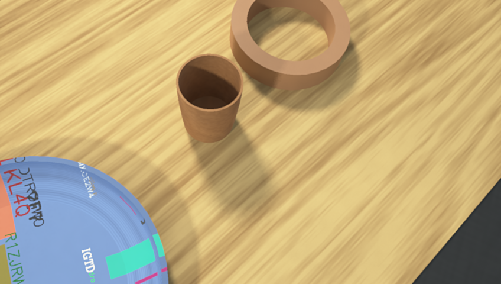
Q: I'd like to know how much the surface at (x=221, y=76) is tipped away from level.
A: Roughly 87°.
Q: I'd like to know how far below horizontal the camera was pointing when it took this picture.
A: Roughly 65°.
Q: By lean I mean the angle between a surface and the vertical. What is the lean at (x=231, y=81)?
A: Roughly 3°.
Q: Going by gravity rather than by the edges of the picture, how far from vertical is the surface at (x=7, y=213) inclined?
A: Roughly 90°.
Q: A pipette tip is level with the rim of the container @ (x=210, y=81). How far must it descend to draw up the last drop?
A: Roughly 53 mm.
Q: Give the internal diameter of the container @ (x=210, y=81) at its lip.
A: Roughly 44 mm.
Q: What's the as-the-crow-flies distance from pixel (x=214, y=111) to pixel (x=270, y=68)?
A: Roughly 82 mm.
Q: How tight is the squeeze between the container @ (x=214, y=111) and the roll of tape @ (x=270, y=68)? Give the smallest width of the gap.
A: Roughly 33 mm.
